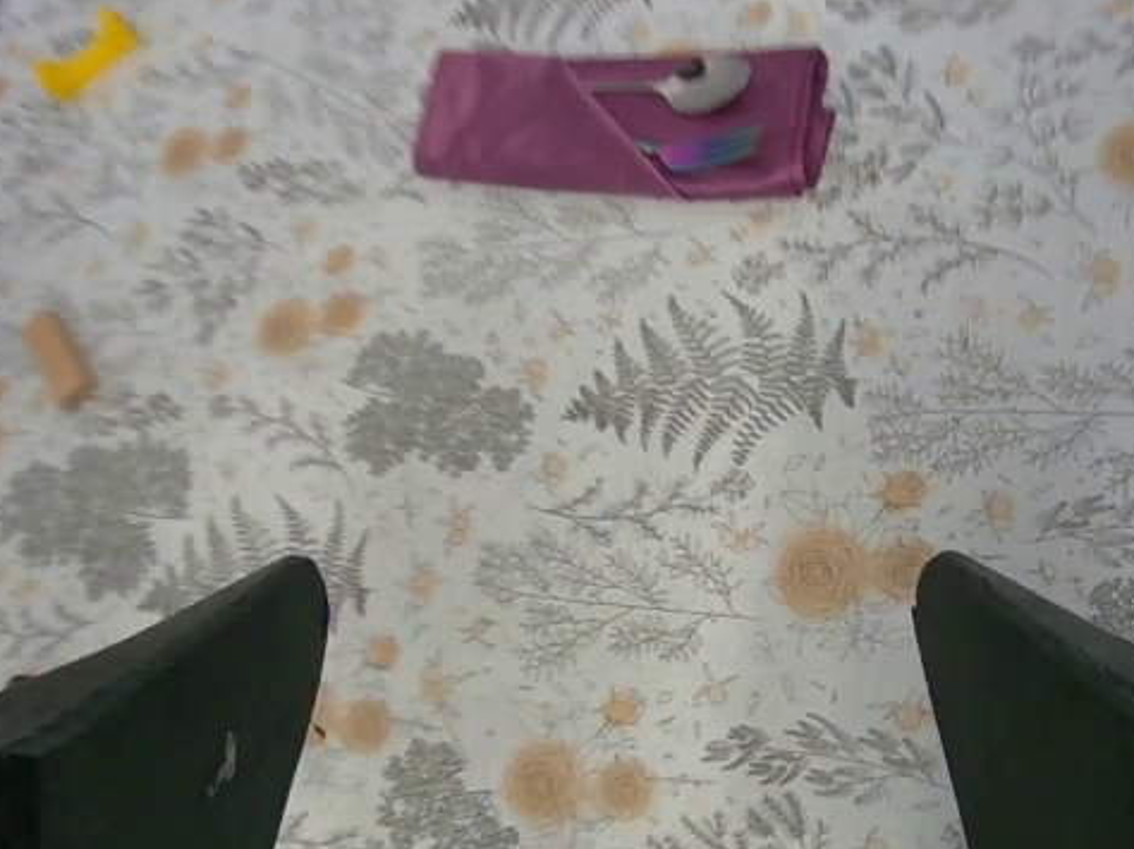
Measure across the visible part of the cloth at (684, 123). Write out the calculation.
Real size: about 24.7 cm
Endpoints: (422, 123), (831, 123)
Apparent size = 831 - 422 = 409 px
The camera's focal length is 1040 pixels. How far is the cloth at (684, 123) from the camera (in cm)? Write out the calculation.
Depth = focal length * real size / apparent size = 1040 * 24.7 / 409 = 62.8 cm
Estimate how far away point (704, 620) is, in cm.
51.1
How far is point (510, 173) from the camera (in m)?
0.613
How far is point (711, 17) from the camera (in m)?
0.621
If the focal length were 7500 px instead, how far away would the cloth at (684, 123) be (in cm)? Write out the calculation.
Depth = focal length * real size / apparent size = 7500 * 24.7 / 409 = 452.9 cm
